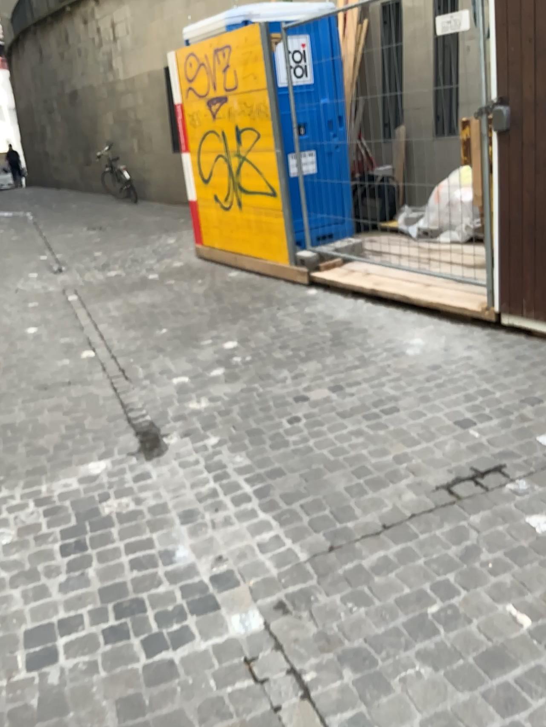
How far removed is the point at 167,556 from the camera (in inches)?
98.9

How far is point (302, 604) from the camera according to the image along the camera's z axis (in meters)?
2.20

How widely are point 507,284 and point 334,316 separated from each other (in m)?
1.25

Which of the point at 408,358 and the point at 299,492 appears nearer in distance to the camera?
the point at 299,492

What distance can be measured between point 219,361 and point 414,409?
1.44 m

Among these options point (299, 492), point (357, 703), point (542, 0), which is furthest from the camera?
point (542, 0)

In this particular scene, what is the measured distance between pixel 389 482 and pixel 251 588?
775mm

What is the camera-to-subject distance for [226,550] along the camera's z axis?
8.25ft

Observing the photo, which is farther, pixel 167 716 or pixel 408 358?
pixel 408 358

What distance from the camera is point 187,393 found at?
395 cm

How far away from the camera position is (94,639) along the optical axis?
2146 millimetres

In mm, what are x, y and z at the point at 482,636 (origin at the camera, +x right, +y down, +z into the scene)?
(597, 779, 1974)

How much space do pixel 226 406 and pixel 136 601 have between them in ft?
5.01

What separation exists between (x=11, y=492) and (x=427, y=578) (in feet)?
6.01

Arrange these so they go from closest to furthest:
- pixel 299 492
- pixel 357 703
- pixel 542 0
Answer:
pixel 357 703 < pixel 299 492 < pixel 542 0

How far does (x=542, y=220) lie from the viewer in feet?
12.3

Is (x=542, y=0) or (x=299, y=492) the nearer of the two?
(x=299, y=492)

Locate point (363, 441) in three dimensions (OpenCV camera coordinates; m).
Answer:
(0.41, 0.36, 3.14)

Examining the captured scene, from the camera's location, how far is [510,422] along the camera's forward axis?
311cm

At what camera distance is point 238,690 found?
1913 mm

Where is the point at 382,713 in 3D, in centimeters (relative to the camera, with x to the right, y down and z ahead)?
(28, 90, 179)

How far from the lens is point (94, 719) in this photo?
6.09 feet

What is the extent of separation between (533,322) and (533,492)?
177 cm
